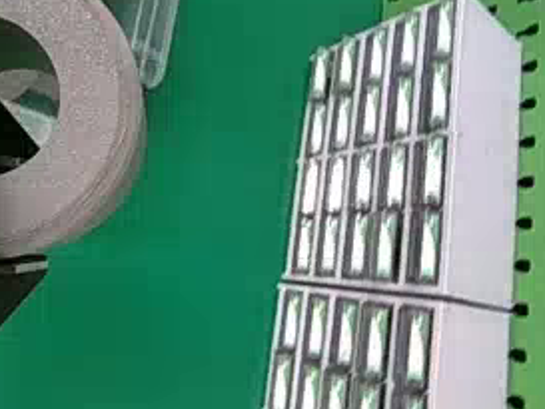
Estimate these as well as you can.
In camera coordinates, the spot at pixel [528, 310] has a depth of 0.517 m.
The image puts the spot at pixel [270, 338] at a depth of 0.566 m.
The distance separating the spot at pixel [528, 310] and the spot at pixel [336, 102] is roughly 0.333 m.
Straight-line distance, the spot at pixel [450, 212] to the spot at pixel [260, 70]: 0.305 m.
The estimated depth of the spot at pixel [260, 70] from the camera is 0.589 m.
